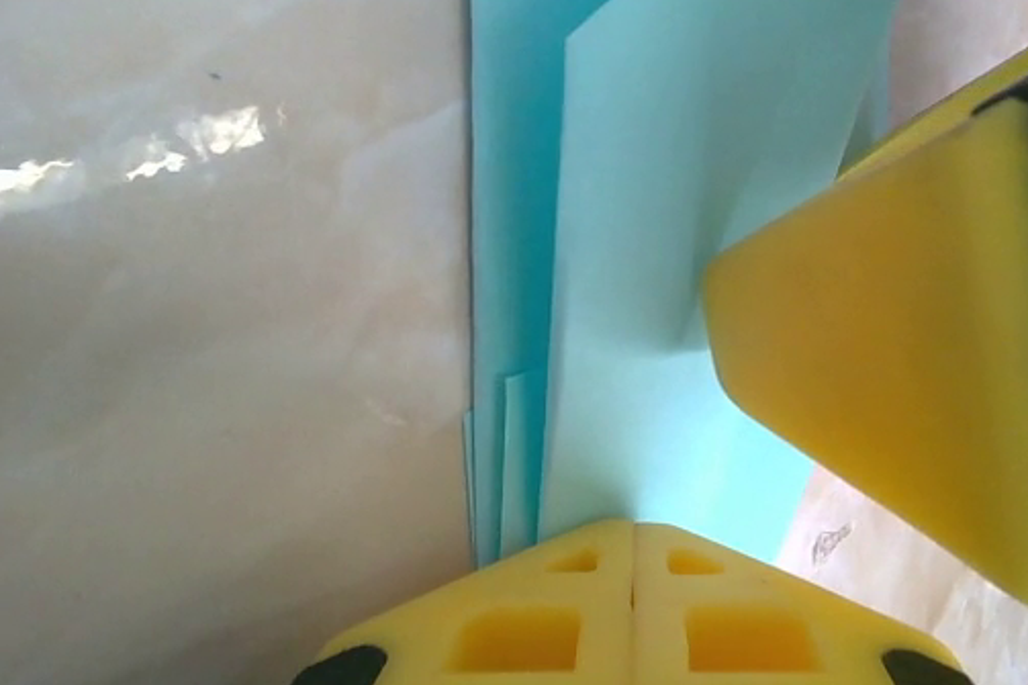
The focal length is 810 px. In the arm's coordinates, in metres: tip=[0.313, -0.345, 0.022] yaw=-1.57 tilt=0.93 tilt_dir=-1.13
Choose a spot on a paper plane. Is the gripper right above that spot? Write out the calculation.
Paper plane: at (663, 142)
Going straight down, the gripper lands at: (601, 551)
Error right in the image ≈ 0.004 m
Error up in the image ≈ 0.049 m
Image right, in the arm's axes = (cos(yaw), sin(yaw)) = (cos(-1.57), sin(-1.57)) = (0.001, -1.000)
Image up, in the arm's axes = (-sin(yaw), cos(yaw)) = (1.000, 0.001)
Move = error right × image right + error up × image up = 0.004 × (0.001, -1.000) + 0.049 × (1.000, 0.001) = (0.049, -0.004) m
New position = tip + move = (0.313, -0.345) + (0.049, -0.004) = (0.362, -0.349) m
Length of the move = √(0.049² + (-0.004)²) = 0.049 m
Lined up (within 0.02 m)? 0.049 ≥ 0.02, so no
